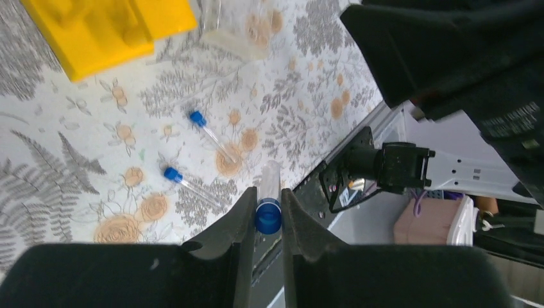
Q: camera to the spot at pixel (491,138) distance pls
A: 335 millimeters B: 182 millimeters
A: B
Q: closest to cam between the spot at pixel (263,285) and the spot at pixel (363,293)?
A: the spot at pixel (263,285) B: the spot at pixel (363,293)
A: B
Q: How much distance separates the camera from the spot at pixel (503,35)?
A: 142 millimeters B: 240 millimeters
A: A
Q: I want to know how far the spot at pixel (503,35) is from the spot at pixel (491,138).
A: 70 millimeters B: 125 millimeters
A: A
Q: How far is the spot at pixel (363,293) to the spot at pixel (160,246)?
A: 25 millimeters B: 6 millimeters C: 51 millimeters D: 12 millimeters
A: A
